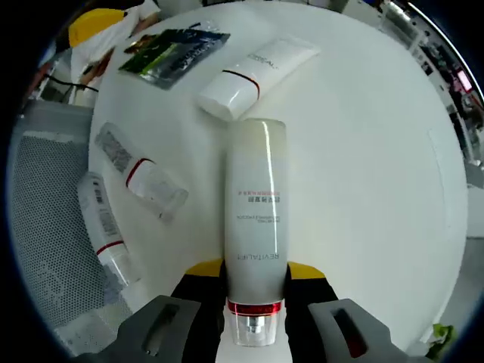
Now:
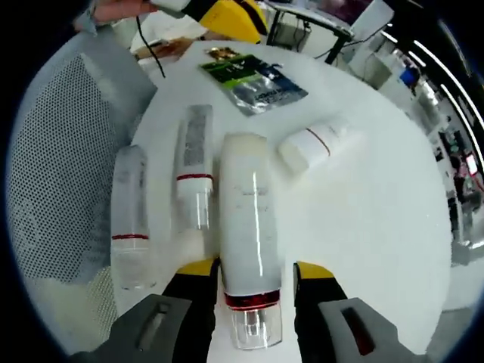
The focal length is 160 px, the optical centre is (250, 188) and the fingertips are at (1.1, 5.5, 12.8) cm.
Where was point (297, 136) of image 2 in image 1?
[213, 83]
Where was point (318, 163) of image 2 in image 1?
[244, 104]
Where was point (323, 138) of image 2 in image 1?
[246, 72]
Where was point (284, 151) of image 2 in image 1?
[204, 105]
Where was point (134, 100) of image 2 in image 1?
[81, 129]
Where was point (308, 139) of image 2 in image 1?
[227, 82]
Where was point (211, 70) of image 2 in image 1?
[130, 66]
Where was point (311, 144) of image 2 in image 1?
[232, 86]
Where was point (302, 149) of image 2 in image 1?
[218, 96]
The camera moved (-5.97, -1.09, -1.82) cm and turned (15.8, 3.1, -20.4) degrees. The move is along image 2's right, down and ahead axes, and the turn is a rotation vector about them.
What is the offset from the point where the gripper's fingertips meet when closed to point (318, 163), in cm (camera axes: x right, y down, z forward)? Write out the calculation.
In image 1: (244, 104)
Lens distortion: small
Corrected for the turn = (244, 104) rotated by (-15.8, -3.1, 20.4) degrees = (256, 155)
Disparity in x = 256 - 318 = -62 px
Pixels from centre = 256 - 250 = 6 px
Depth = (focal length * move right - pixels from centre * move ahead) / disparity = (160 * (-5.97) - 6 * (-1.82)) / (-62) = (-955.2 - (-10.92)) / (-62) = -944.28 / (-62) = 15.2 cm
Right of the camera: about 6.9 cm
Down from the camera: about -2.5 cm
From the fingertips = (right, down, depth) - fingertips = (6.9, -2.5, 15.2) - (1.1, 5.5, 12.8) = (5.8, -8.0, 2.4) cm
If I closed now, would that point be between the fingertips? no
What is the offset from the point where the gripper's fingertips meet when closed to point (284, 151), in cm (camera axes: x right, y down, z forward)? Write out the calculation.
In image 1: (204, 105)
Lens distortion: large, but it has little effect on this depth
Corrected for the turn = (204, 105) rotated by (-15.8, -3.1, 20.4) degrees = (222, 143)
Disparity in x = 222 - 284 = -62 px
Pixels from centre = 222 - 250 = -28 px
Depth = (focal length * move right - pixels from centre * move ahead) / disparity = (160 * (-5.97) - (-28) * (-1.82)) / (-62) = (-955.2 - 50.96) / (-62) = -1006.16 / (-62) = 16.2 cm
Right of the camera: about 3.6 cm
Down from the camera: about -3.9 cm
From the fingertips = (right, down, depth) - fingertips = (3.6, -3.9, 16.2) - (1.1, 5.5, 12.8) = (2.5, -9.4, 3.4) cm
If I closed now, would that point be between the fingertips? no
